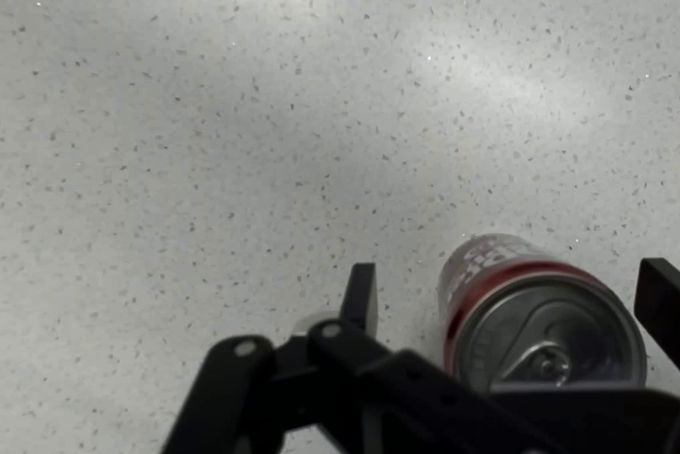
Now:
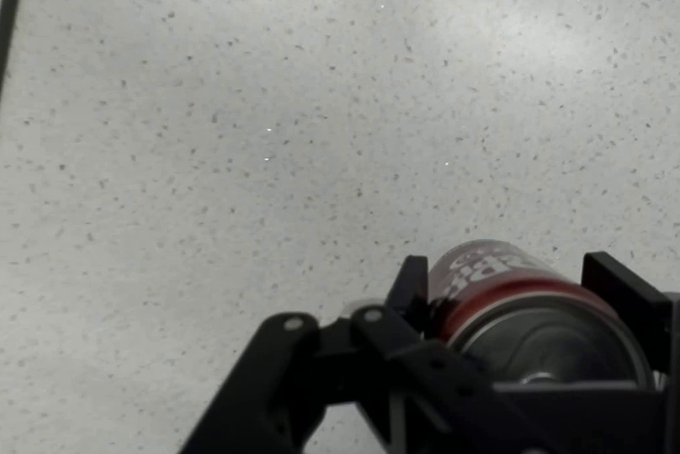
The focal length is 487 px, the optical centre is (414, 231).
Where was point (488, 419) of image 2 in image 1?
on the gripper
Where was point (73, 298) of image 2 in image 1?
out of view
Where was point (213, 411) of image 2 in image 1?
on the gripper
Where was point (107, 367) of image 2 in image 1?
out of view
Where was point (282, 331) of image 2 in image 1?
on the gripper
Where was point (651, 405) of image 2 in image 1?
on the gripper
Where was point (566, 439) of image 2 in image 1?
on the gripper
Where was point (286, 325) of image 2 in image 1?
on the gripper
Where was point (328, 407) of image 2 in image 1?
on the gripper
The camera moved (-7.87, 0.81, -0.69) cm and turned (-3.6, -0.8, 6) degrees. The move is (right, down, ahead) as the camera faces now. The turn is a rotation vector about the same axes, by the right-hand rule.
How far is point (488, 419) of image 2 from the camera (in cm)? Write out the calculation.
Same point in image 1: it moves with the camera, so can't triangulate
Depth ≈ 7.8 cm
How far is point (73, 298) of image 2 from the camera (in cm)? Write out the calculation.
Same point in image 1: out of view, so can't triangulate
Depth ≈ 25.9 cm
